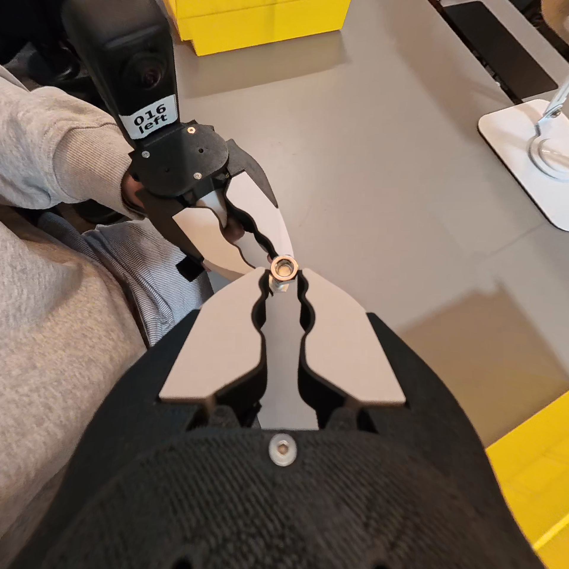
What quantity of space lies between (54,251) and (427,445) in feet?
1.27

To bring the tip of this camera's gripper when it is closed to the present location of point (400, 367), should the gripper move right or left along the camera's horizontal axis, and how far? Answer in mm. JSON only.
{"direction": "right", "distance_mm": 36}

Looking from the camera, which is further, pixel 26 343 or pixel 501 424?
pixel 501 424

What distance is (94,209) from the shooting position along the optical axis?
100.4 cm

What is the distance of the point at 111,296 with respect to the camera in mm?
282

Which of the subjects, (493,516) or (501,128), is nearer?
(493,516)

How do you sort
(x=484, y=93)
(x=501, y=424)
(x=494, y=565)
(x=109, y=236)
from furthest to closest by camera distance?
(x=484, y=93) → (x=109, y=236) → (x=501, y=424) → (x=494, y=565)

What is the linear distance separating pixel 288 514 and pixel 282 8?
564mm

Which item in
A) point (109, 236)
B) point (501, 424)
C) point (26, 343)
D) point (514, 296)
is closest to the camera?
point (26, 343)

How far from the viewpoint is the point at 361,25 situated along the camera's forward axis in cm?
44.2

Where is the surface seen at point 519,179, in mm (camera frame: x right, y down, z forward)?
(356, -159, 362)

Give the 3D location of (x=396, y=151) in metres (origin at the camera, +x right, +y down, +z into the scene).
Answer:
(0.172, -0.203, 0.365)

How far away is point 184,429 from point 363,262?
290mm

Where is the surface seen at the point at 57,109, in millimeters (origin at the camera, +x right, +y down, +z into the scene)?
(-208, -161, 220)

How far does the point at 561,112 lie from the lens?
1.342 feet

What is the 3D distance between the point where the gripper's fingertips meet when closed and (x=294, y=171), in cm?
25.0

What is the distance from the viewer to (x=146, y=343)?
1.076 ft

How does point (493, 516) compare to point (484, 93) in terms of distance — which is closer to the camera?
point (493, 516)

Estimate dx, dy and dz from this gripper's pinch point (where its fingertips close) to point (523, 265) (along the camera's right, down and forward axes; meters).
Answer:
(0.327, -0.019, 0.180)

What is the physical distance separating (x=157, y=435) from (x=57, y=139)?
0.29 metres

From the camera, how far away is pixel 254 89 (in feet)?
1.24

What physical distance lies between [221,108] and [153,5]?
288 mm

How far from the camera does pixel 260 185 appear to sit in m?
0.19

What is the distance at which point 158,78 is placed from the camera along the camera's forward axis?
0.14 m

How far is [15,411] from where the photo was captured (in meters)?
0.17

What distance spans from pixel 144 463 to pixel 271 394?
0.23m

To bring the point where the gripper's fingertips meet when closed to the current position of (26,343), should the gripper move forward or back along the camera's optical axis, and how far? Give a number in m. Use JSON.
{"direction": "forward", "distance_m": 0.054}
